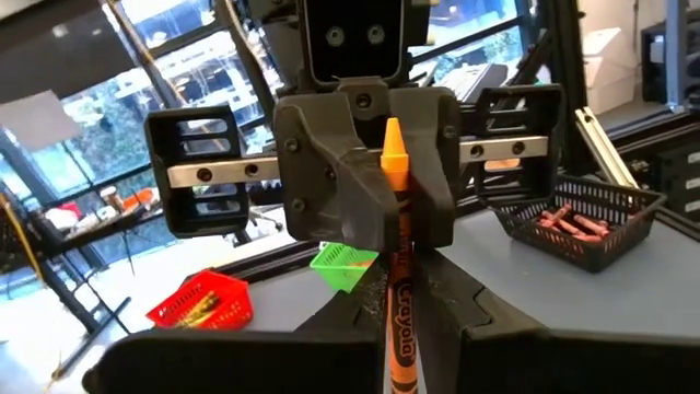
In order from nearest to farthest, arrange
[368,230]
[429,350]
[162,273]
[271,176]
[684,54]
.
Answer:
1. [429,350]
2. [368,230]
3. [271,176]
4. [684,54]
5. [162,273]

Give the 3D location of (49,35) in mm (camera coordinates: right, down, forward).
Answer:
(-2341, -1271, 2703)

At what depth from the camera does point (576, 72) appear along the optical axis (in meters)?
0.498

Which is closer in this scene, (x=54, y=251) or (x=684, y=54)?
(x=54, y=251)

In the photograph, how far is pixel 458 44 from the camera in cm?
300.0

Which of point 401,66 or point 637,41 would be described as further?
point 637,41

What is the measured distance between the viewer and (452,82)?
1040 mm

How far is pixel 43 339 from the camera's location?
2703 millimetres

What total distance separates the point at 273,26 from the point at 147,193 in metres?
2.216

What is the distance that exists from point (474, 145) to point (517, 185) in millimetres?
40

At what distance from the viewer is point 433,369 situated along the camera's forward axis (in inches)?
2.69

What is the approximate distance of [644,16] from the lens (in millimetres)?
2491

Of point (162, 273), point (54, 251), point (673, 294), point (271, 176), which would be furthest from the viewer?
point (162, 273)

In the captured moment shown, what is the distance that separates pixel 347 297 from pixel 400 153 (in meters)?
0.047

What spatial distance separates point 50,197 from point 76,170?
0.310m

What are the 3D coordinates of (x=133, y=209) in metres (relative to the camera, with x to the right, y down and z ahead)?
(-1.204, 0.051, 1.929)

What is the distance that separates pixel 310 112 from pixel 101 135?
3.651m

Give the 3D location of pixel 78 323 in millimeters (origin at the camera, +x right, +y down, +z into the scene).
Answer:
(-2123, 949, 2700)

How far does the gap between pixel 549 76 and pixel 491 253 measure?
276 mm

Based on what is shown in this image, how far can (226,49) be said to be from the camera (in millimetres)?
2942

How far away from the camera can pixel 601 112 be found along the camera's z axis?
107.36 inches

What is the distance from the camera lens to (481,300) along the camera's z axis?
2.70 inches
